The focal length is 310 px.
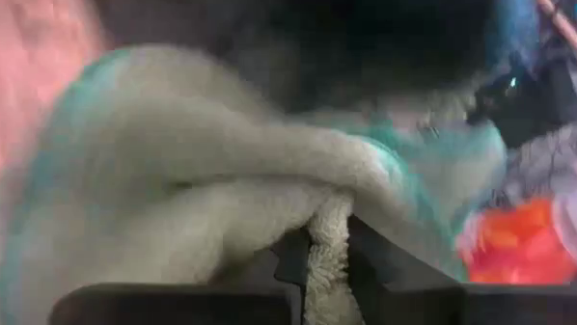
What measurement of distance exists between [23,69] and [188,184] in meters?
0.256

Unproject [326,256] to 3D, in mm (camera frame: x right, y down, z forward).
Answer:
(9, 23, 78)

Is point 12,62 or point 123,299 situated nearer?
point 123,299

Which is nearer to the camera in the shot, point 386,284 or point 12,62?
point 386,284

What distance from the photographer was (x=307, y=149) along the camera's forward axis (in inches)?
3.51

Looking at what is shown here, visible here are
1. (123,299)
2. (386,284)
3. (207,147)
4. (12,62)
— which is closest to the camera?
(123,299)

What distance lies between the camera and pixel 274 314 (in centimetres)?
3.5

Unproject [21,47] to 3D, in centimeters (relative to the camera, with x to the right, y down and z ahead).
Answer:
(-22.7, -9.8, 26.1)

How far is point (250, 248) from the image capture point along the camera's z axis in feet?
0.298

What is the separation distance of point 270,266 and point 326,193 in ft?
0.104

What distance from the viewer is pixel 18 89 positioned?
0.246 m

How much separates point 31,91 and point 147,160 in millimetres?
226

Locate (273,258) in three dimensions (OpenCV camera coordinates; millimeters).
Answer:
(-3, 21, 67)

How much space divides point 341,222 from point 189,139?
0.173 feet

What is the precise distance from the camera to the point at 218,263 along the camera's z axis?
93 mm

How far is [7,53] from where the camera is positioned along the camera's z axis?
254mm

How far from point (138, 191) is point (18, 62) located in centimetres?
24.5

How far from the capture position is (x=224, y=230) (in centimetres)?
9.3

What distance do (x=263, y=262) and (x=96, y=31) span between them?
13.26 inches

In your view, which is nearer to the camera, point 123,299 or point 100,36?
point 123,299

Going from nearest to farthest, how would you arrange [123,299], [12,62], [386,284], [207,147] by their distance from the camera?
[123,299] → [386,284] → [207,147] → [12,62]

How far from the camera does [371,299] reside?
0.062 meters

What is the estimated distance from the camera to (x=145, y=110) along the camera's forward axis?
101mm
